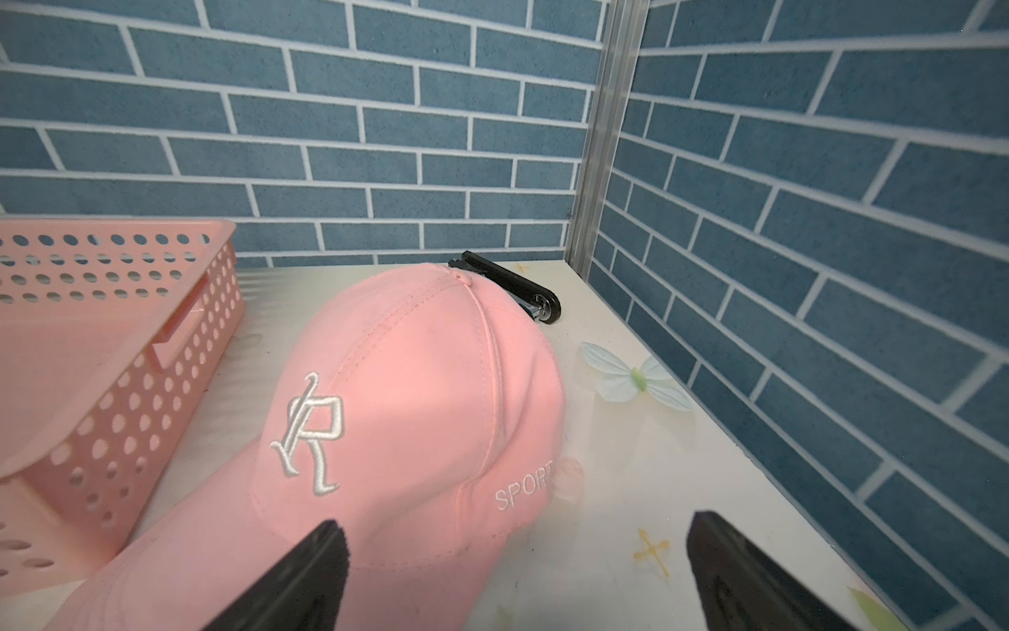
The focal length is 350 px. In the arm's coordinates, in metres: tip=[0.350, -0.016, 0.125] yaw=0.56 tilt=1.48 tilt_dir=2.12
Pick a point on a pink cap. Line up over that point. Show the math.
Pink cap: pixel (408, 443)
Going straight down, the gripper lands: below the picture
Offset right in the picture ≈ -0.043 m
Offset up in the picture ≈ 0.053 m
Picture right, in the arm's axes = (cos(yaw), sin(yaw)) = (cos(0.56), sin(0.56)) = (0.847, 0.531)
Picture up, in the arm's axes = (-sin(yaw), cos(yaw)) = (-0.531, 0.847)
Move = offset right * picture right + offset up * picture up = -0.043 * (0.847, 0.531) + 0.053 * (-0.531, 0.847) = (-0.065, 0.022) m
New position = tip + move = (0.350, -0.016) + (-0.065, 0.022) = (0.285, 0.006) m
Length of the move = sqrt((-0.065)^2 + 0.022^2) = 0.069 m
Lined up to begin with (within 0.02 m)? 0.069 >= 0.02, so no
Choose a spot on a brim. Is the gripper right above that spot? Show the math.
Brim: pixel (208, 550)
Going straight down, the gripper lands: below the picture
Offset right in the picture ≈ -0.146 m
Offset up in the picture ≈ 0.042 m
Picture right, in the arm's axes = (cos(yaw), sin(yaw)) = (cos(0.56), sin(0.56)) = (0.847, 0.531)
Picture up, in the arm's axes = (-sin(yaw), cos(yaw)) = (-0.531, 0.847)
Move = offset right * picture right + offset up * picture up = -0.146 * (0.847, 0.531) + 0.042 * (-0.531, 0.847) = (-0.146, -0.042) m
New position = tip + move = (0.350, -0.016) + (-0.146, -0.042) = (0.204, -0.058) m
Length of the move = sqrt((-0.146)^2 + (-0.042)^2) = 0.152 m
Lined up (within 0.02 m)? 0.152 >= 0.02, so no
